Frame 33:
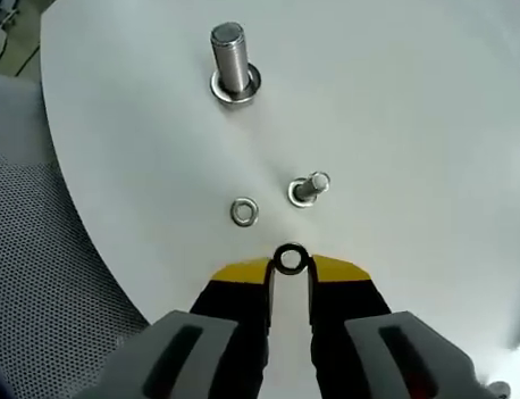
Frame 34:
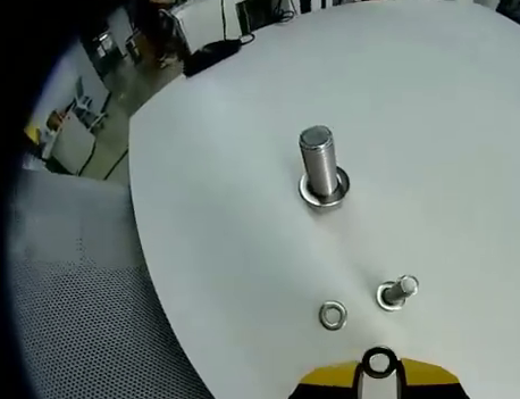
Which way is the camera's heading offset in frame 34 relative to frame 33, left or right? Left
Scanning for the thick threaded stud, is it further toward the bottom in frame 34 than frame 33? Yes
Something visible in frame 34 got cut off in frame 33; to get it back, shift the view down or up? Up
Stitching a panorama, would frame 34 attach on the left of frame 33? Yes
